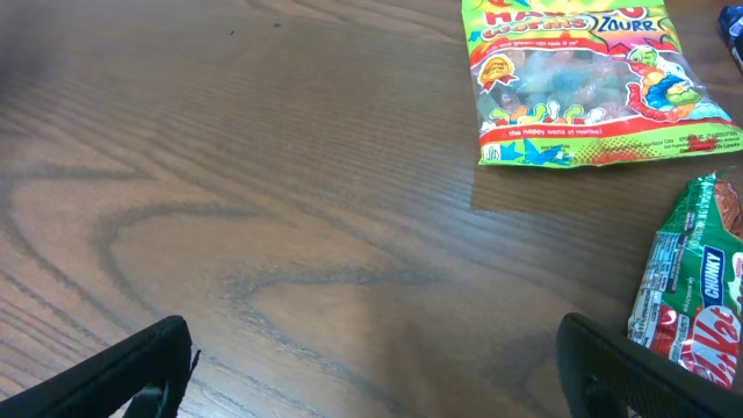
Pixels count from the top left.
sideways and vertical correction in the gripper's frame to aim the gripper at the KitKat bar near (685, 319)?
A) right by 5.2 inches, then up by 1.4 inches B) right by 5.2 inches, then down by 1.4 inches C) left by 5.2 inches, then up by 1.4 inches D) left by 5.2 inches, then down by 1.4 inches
B)
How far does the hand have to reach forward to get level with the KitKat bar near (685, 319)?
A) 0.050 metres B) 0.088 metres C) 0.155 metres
A)
